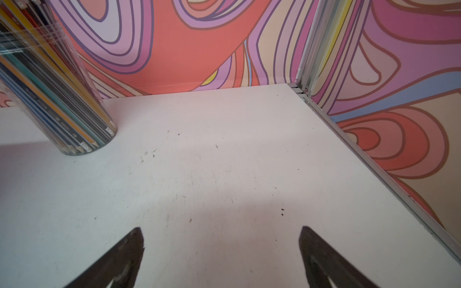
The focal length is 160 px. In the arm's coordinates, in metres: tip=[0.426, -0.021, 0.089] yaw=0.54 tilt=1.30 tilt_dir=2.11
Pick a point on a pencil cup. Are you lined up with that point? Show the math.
Pencil cup: at (57, 99)
Going straight down, the gripper lands at: (223, 271)
Gap right in the picture ≈ -0.209 m
Gap up in the picture ≈ 0.145 m
Picture right, in the arm's axes = (cos(yaw), sin(yaw)) = (cos(0.54), sin(0.54)) = (0.858, 0.514)
Picture up, in the arm's axes = (-sin(yaw), cos(yaw)) = (-0.514, 0.858)
Move = gap right × picture right + gap up × picture up = -0.209 × (0.858, 0.514) + 0.145 × (-0.514, 0.858) = (-0.254, 0.017) m
Target = tip + move = (0.426, -0.021) + (-0.254, 0.017) = (0.172, -0.004) m
Distance to move = √((-0.254)² + 0.017²) = 0.255 m
Lined up (within 0.02 m)? 0.255 ≥ 0.02, so no
